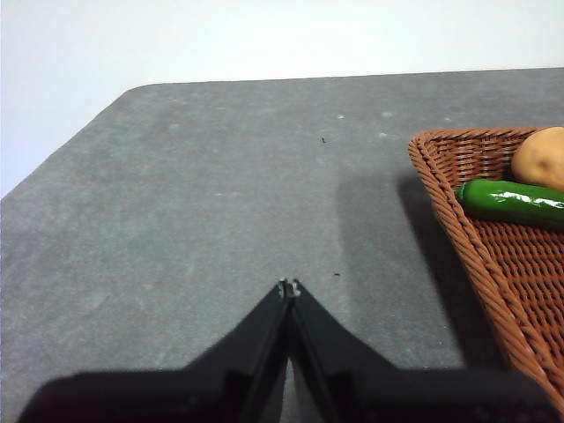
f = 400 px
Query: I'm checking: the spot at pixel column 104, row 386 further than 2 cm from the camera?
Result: yes
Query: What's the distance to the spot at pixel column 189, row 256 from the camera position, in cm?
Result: Maybe 33.1 cm.
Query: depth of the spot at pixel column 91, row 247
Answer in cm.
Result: It's roughly 34.7 cm from the lens.
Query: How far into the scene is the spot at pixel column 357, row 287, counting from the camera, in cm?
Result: Its depth is about 29.2 cm.
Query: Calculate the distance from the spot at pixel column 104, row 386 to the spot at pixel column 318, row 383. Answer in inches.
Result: Approximately 1.6 in.
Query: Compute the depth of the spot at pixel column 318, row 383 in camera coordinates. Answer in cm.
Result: It's roughly 7.9 cm from the lens.
